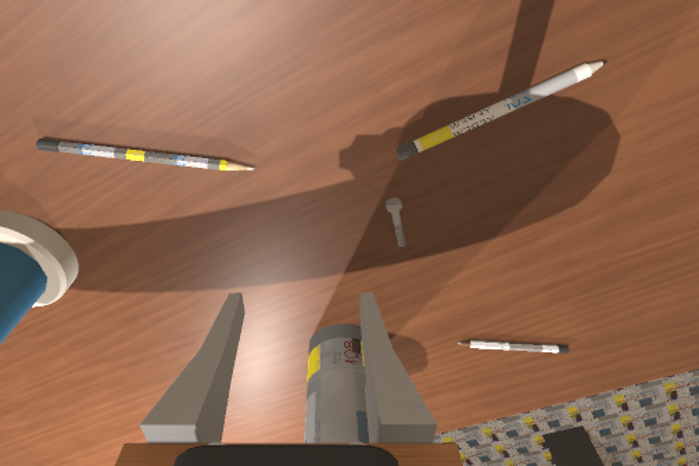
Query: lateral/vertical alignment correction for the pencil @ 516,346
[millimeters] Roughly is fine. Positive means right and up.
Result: [196, -197]
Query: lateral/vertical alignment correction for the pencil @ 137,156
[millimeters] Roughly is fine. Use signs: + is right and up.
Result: [-117, 7]
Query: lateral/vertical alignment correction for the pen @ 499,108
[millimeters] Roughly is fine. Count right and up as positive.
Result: [118, 42]
